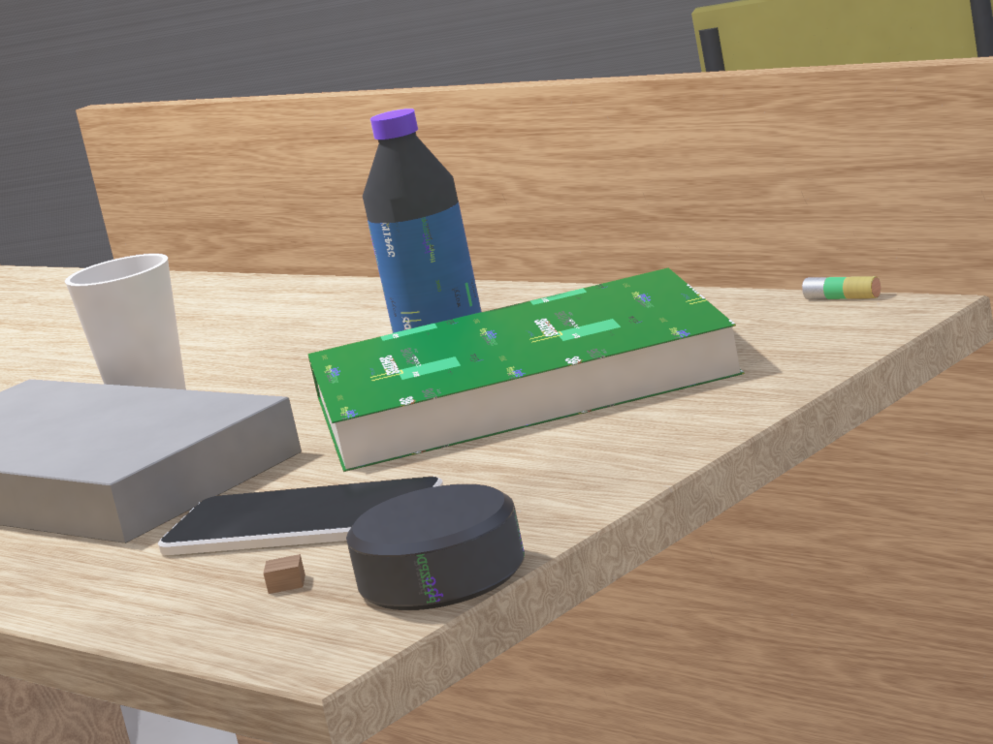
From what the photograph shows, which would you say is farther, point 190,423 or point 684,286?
point 684,286

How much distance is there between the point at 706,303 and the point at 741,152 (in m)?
0.398

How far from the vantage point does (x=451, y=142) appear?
6.445 ft

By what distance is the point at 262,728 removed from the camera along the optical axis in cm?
103.5

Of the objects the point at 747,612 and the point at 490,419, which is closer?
the point at 490,419

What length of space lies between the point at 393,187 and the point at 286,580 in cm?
40.6

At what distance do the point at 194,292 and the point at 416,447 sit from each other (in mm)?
583

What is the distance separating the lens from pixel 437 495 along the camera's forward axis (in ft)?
3.690

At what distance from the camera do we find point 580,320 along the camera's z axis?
1.403m

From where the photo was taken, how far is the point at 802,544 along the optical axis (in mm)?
1849

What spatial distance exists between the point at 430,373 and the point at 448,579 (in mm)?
305

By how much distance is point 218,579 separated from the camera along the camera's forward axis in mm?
1174

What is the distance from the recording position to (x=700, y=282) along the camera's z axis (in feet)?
5.989

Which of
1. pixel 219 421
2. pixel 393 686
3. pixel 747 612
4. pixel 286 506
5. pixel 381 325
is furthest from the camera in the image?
pixel 747 612

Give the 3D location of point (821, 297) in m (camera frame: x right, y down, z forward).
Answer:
(0.212, -0.048, 1.447)

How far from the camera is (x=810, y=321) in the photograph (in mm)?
1411

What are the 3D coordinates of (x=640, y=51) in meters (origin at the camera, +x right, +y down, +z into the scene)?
(0.234, -0.521, 3.620)
